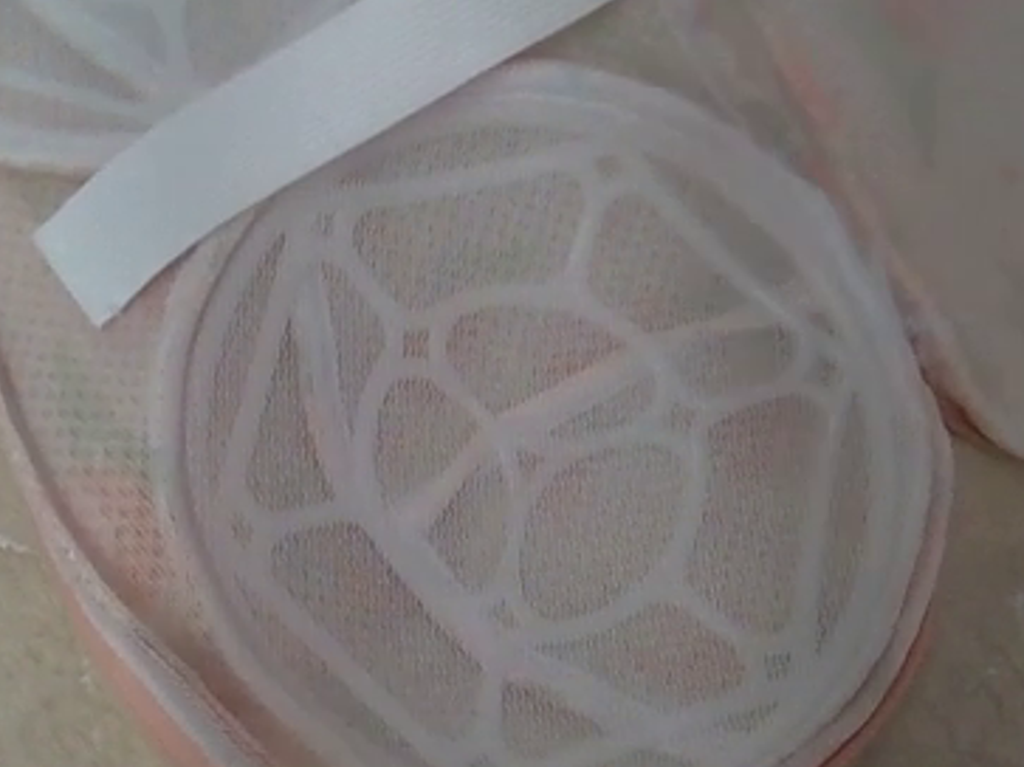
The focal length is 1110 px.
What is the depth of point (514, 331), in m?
0.234
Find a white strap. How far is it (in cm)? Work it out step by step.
Location: (356, 71)
Edge pixels: (327, 24), (391, 124)
Span in pixels = sqrt((391 - 327)**2 + (124 - 24)**2) = 119 px
Physical span ~ 2.3 cm
Depth = focal length * physical span / span in pixels = 1110 * 2.3 / 119 = 21.5 cm
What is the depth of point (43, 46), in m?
0.228
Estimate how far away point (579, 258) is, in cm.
23.9
